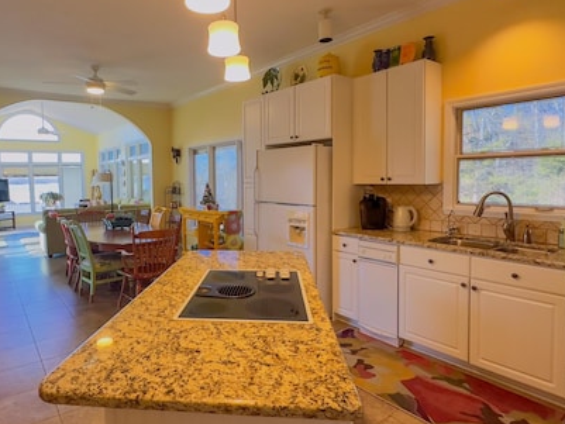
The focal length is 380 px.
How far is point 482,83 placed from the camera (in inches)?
122

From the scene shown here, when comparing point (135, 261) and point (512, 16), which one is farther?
point (135, 261)

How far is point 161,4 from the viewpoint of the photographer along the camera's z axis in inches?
117

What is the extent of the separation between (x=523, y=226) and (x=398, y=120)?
3.94 feet

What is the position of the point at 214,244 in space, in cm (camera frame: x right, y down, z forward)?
(-92, 42, 496)

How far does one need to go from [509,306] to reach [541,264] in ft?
1.09

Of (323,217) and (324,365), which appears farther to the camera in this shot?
(323,217)

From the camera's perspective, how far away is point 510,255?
101 inches

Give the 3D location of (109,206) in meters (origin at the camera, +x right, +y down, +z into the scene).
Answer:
(-3.21, -0.10, 6.67)

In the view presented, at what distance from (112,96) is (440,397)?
618 cm

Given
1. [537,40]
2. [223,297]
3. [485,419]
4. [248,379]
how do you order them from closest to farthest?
[248,379], [223,297], [485,419], [537,40]

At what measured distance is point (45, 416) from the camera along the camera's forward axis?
217cm

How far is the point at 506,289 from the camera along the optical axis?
8.48 feet

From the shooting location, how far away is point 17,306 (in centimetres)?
388

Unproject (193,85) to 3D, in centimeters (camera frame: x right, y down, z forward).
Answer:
(-138, -194, 562)

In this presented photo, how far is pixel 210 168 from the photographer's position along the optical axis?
6216 mm

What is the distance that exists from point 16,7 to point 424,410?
13.6 feet

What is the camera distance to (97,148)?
1202 centimetres

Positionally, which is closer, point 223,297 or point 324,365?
point 324,365

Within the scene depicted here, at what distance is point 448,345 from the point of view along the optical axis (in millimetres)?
2891

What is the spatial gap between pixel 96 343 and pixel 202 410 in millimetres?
481

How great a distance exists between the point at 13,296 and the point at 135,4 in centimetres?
359

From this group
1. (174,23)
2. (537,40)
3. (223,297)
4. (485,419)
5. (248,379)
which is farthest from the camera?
(174,23)
